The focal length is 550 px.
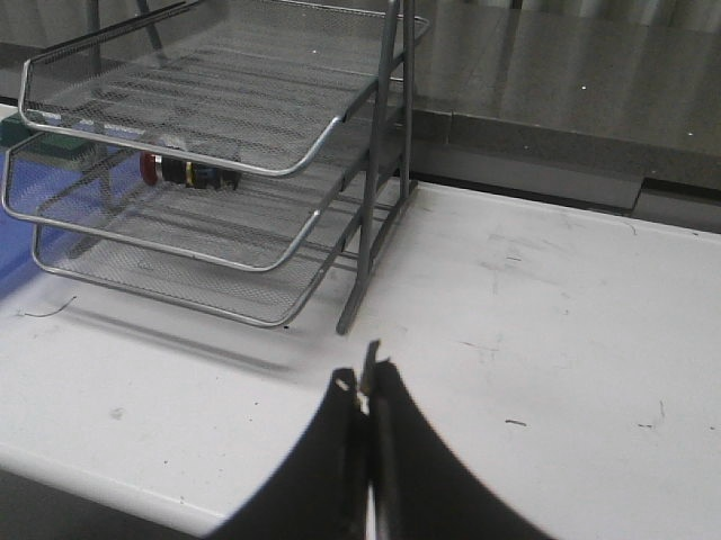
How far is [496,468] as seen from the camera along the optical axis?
14.91 inches

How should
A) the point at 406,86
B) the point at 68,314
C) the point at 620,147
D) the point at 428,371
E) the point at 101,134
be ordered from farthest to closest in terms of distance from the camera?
1. the point at 620,147
2. the point at 406,86
3. the point at 68,314
4. the point at 428,371
5. the point at 101,134

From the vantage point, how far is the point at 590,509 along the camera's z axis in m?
0.358

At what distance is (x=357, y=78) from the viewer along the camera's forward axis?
1.720 ft

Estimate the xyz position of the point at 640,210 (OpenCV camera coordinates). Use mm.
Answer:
(331, -54, 654)

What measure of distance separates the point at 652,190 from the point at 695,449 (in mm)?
332

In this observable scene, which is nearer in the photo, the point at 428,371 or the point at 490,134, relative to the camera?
the point at 428,371

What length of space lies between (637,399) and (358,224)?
0.264m

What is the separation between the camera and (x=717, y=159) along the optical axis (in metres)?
0.587

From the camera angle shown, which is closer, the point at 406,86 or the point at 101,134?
the point at 101,134

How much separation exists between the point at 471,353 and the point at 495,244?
0.174 m

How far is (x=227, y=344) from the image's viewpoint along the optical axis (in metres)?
0.458

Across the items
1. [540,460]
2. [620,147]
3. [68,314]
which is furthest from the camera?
[620,147]

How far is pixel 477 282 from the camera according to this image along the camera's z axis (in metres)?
0.546

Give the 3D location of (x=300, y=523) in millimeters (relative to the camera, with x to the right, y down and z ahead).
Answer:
(-7, 31, 64)

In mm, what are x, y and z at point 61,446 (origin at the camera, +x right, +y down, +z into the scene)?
(-197, 126, 374)

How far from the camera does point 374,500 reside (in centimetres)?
9.5

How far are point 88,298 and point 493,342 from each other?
35.8 centimetres

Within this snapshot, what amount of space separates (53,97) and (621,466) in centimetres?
51.1

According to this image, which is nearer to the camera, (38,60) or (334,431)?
(334,431)

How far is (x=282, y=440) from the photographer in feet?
1.271

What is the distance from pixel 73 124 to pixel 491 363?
378 millimetres

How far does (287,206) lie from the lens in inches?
24.32
